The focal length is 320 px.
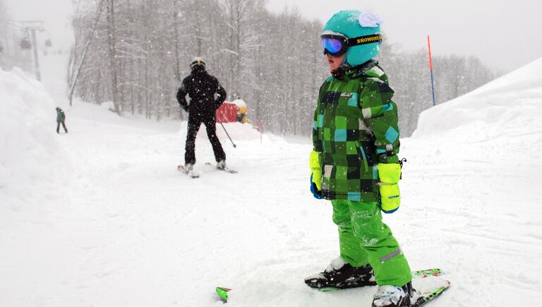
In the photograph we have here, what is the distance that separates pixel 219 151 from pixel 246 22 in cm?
2595

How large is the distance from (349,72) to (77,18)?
112ft

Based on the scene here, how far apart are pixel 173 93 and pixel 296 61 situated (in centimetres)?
1461

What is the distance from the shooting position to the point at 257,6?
96.9 feet

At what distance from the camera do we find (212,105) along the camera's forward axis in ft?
20.3

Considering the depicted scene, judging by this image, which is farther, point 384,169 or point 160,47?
point 160,47

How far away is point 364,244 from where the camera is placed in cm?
200

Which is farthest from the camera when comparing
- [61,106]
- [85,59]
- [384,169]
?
[85,59]

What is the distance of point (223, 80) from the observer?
34.0m

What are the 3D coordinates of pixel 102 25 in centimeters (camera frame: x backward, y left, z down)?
(-2880, 1496, -1139)

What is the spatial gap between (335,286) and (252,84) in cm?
2956

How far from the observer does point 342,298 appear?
7.14 ft

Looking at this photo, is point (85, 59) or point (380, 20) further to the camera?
point (85, 59)

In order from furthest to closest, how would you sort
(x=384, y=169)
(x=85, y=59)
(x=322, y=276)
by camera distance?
(x=85, y=59), (x=322, y=276), (x=384, y=169)

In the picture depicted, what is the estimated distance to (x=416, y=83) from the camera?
5269 cm

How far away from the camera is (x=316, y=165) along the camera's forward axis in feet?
7.79

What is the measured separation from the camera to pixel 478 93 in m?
9.73

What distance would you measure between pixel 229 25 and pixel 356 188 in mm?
28943

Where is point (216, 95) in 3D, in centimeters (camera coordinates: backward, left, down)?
(-668, 113, -120)

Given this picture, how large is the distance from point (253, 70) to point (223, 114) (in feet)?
77.2

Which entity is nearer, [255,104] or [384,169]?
[384,169]

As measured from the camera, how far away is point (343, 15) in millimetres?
2033

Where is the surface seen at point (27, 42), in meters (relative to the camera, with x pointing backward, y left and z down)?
(-27.47, 20.68, -9.43)
